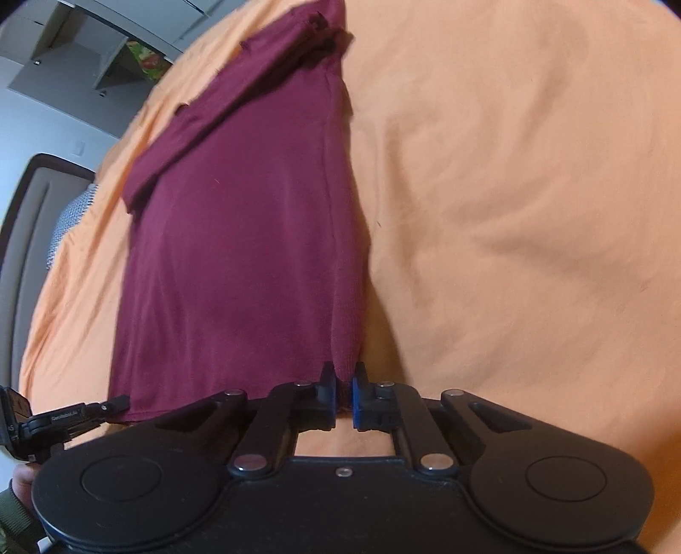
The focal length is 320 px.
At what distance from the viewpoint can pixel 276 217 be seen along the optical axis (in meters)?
0.234

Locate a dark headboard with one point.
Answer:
(30, 222)

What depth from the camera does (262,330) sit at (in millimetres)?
212

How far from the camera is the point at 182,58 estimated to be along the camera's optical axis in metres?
1.155

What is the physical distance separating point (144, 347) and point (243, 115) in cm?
27.6

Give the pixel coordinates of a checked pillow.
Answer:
[70,222]

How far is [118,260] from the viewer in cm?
45.1

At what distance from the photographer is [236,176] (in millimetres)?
274

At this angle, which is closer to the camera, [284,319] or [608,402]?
[608,402]

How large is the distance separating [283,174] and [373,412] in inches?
8.25

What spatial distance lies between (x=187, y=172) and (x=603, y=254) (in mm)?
401

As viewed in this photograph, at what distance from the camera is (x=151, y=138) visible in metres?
0.563

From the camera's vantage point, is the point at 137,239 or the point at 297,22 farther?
the point at 137,239

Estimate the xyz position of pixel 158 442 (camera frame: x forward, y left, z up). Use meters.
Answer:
(0.056, 0.042, -0.033)

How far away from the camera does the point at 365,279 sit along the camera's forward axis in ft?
0.635

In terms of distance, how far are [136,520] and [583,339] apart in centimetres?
17.3

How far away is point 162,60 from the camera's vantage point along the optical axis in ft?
6.579

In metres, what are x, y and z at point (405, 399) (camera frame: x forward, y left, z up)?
(0.091, -0.017, -0.032)
